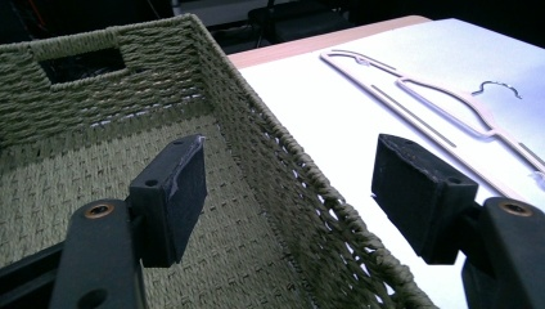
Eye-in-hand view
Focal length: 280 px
[request] Need depth of the spot at (x=294, y=283) from the camera.
[reply] It's about 0.223m away.
[request] Tell me the distance from the viewpoint to the spot at (x=220, y=162).
[reply] 0.316m.
[request] dist the spot at (x=294, y=283) to the spot at (x=241, y=99)?
[reply] I get 0.156m.
[request] Can you measure the spot at (x=351, y=277) to the spot at (x=307, y=62)?
[reply] It comes to 0.413m.
[request] Report the depth value at the spot at (x=39, y=137).
[reply] Around 0.336m.
[request] I want the one farther from the camera, the spot at (x=307, y=62) or the spot at (x=485, y=173).
[reply] The spot at (x=307, y=62), I'd say.
[request] Which has the larger distance to the camera, the spot at (x=241, y=99) or the spot at (x=351, y=277)?
[reply] The spot at (x=241, y=99) is deeper.
